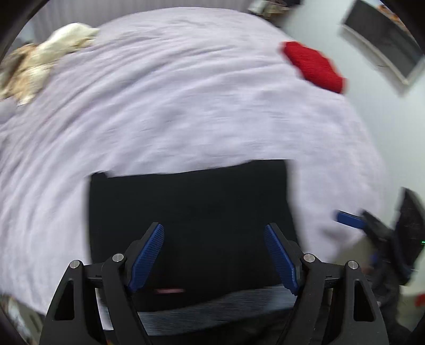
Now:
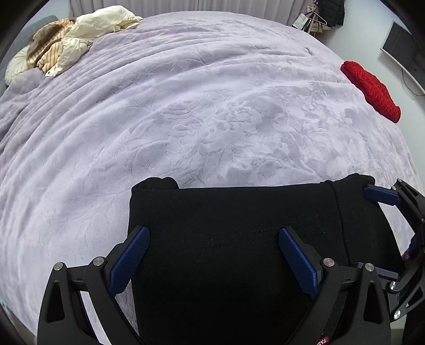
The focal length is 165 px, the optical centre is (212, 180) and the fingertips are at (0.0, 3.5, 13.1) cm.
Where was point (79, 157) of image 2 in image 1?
[59, 171]
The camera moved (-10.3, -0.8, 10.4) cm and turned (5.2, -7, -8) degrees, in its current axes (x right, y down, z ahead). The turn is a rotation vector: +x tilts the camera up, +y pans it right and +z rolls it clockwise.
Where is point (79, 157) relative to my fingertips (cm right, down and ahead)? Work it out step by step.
Same point in image 1: (59, 171)
Lens distortion: too large to triangulate
Depth ≈ 16.6 cm
Right of the camera ≈ -17.9 cm
Down from the camera ≈ -3.2 cm
From the fingertips = (right, down, depth) - fingertips = (-17.9, -3.2, 16.6) - (0.0, 3.5, 13.1) = (-17.9, -6.7, 3.5) cm
Between the fingers? no
